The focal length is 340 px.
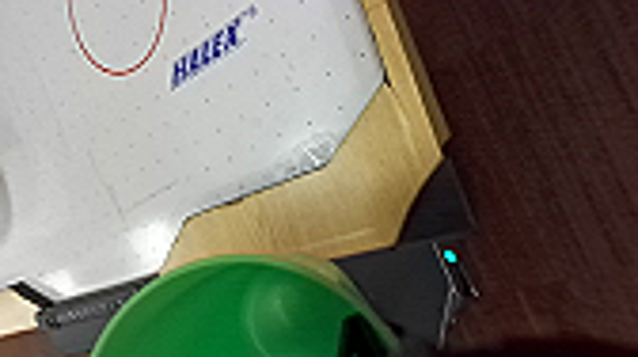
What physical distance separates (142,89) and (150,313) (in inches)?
8.71

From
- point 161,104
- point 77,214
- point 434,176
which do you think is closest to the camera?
point 434,176

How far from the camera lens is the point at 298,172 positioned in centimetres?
24.7

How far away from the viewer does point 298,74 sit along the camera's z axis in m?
0.24

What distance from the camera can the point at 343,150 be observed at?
0.23 m

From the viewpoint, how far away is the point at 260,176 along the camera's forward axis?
261mm

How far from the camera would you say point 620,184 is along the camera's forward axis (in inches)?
31.79

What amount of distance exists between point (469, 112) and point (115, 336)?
0.96m

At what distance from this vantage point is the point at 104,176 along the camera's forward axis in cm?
33.2

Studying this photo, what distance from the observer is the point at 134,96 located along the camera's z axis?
0.30 metres

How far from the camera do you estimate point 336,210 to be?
237 mm

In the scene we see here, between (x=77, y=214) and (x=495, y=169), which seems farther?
(x=495, y=169)

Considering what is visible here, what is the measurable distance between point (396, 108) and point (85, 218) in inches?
13.10

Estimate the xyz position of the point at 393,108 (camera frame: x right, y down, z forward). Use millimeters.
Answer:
(47, -44, 216)

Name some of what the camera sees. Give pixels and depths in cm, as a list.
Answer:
- green bowl [248,309]: 16.5 cm

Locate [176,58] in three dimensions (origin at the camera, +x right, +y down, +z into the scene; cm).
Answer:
(-11.4, -9.6, 27.6)

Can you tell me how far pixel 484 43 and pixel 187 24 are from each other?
0.85m

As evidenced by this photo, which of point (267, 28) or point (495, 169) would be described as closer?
point (267, 28)
